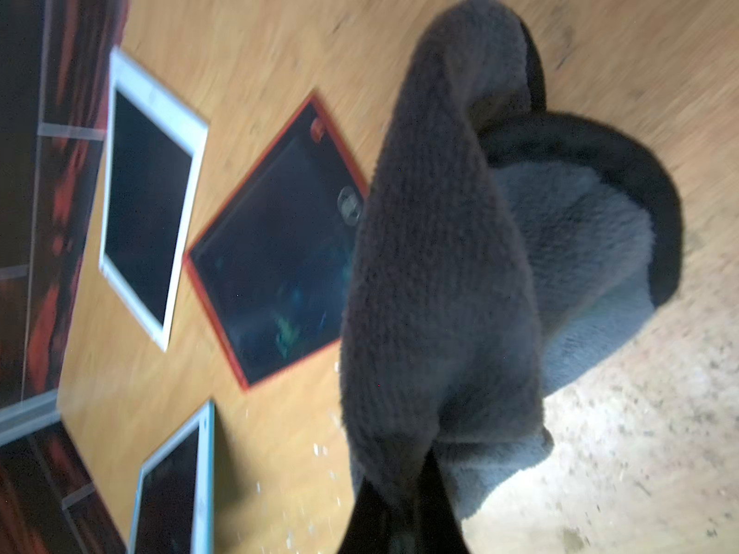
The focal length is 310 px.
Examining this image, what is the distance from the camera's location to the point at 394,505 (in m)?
0.065

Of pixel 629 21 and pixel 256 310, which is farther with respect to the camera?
pixel 256 310

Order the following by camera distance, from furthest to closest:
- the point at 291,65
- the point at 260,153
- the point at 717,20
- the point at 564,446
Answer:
the point at 260,153 > the point at 291,65 > the point at 564,446 > the point at 717,20

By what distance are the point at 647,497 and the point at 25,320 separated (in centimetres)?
81.9

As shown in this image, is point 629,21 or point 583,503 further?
point 583,503

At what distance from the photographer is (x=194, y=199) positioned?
0.296m

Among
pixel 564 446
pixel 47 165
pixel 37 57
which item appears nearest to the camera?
pixel 564 446

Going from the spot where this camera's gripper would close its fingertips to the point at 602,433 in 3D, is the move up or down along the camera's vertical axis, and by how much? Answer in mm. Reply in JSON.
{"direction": "down", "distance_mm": 24}

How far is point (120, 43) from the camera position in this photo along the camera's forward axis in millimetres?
320

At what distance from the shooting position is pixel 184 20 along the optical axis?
0.261 meters

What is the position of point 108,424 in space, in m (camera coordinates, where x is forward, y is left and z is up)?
(0.532, 0.427, -0.226)

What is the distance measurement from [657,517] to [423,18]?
0.261m

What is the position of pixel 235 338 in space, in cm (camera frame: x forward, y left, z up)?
(29.8, 12.4, -5.4)

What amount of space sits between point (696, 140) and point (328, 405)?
25.5cm

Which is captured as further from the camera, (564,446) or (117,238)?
(117,238)

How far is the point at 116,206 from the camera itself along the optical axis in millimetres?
377

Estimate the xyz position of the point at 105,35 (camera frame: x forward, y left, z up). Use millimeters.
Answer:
(332, 271, 232)

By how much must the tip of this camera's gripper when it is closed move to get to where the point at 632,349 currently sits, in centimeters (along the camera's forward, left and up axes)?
(4.3, -11.7, 1.9)

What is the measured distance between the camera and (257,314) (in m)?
0.274

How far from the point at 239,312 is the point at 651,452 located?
295 mm

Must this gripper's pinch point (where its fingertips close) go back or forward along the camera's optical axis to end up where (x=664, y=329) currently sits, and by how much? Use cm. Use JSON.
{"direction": "forward", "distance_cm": 3.6}

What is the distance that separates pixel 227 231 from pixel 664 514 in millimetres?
331

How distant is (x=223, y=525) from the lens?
384mm

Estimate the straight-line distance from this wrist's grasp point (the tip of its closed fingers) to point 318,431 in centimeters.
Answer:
18.8

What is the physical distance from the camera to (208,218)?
29.0 centimetres

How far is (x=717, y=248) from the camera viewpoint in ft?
0.386

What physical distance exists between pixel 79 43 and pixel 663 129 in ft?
1.632
